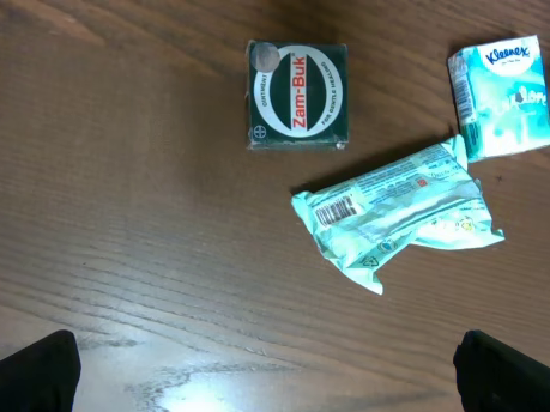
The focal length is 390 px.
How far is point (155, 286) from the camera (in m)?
0.254
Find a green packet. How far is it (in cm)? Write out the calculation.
Pixel: (412, 203)
Edges: (321, 251), (478, 185)
Apparent span = √((478 - 321)² + (251 - 185)²) = 170 px
Physical span ≈ 10.7 cm
Depth = focal length × physical span / apparent span = 390 × 10.7 / 170 = 24.5 cm
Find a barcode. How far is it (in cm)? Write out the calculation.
Pixel: (338, 210)
Edges: (319, 218), (353, 204)
Apparent span = √((353 - 319)² + (218 - 204)²) = 37 px
Physical span ≈ 2.3 cm
Depth = focal length × physical span / apparent span = 390 × 2.3 / 37 = 24.2 cm
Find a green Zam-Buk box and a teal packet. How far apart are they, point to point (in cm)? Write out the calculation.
Green Zam-Buk box: pixel (298, 71), depth ≈ 23.8 cm
Teal packet: pixel (495, 70), depth ≈ 25.6 cm
Difference in the image plane ≈ 13.2 cm
Depth difference = 25.6 - 23.8 = 1.8 cm
Total distance = √(difference in the image plane² + depth difference²) = √(13.2² + 1.8²) = 13.3 cm
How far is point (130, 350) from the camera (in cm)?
25.3
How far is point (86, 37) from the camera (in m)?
0.243
